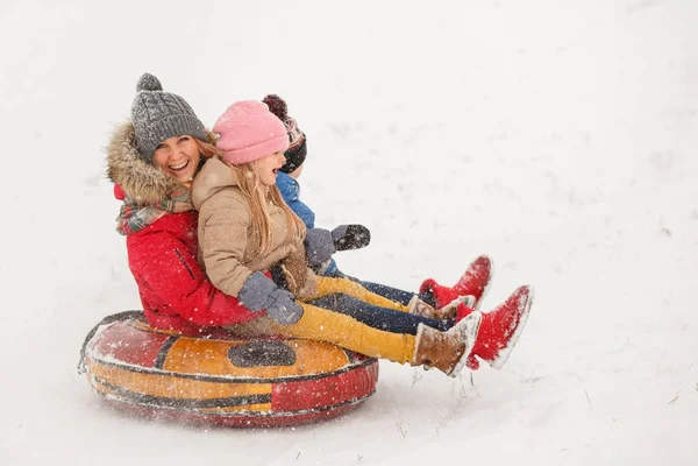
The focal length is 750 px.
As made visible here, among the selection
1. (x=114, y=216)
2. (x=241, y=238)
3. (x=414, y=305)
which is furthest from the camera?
(x=114, y=216)

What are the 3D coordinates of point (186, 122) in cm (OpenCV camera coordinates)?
(-103, -69, 476)

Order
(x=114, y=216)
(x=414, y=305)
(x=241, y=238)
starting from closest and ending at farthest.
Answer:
(x=241, y=238), (x=414, y=305), (x=114, y=216)

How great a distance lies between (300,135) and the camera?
6.03 metres

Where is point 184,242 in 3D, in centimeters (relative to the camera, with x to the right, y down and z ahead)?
(-104, 6, 476)

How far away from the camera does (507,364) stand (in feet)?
17.7

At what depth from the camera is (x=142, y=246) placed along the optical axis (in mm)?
4641

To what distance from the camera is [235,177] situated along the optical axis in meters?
4.62

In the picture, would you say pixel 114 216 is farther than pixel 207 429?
Yes

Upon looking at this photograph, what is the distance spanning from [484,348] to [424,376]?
0.97 metres

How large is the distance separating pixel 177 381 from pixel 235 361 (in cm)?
38

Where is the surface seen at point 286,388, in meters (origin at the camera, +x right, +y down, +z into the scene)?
(-0.38, 0.94, 4.57)

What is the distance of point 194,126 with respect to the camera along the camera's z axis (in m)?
4.84

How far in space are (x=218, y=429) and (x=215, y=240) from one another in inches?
47.7

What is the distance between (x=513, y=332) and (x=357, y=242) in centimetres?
136

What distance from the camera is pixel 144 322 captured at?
17.1 feet

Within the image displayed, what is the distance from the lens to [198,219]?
470 cm

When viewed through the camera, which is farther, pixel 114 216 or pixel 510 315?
pixel 114 216

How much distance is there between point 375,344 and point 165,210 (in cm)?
153

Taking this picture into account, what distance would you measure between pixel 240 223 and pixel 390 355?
1.23 metres

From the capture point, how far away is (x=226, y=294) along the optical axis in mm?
4566

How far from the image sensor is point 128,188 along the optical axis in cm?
451
